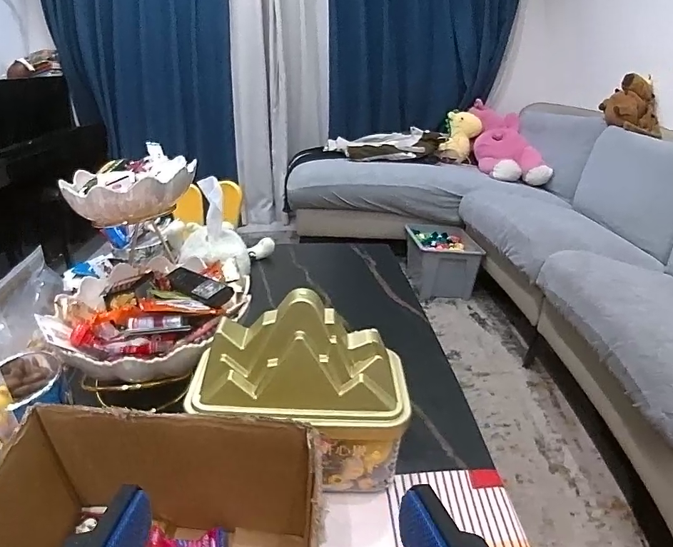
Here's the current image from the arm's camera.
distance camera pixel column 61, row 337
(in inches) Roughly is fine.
Approximately 18 inches
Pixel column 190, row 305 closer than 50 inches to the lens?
Yes
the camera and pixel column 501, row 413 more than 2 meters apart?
No
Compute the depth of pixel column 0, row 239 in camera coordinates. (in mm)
Approximately 1486 millimeters
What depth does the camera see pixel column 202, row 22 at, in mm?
Approximately 2129 millimeters
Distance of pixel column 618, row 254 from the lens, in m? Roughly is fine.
Approximately 1.22 meters
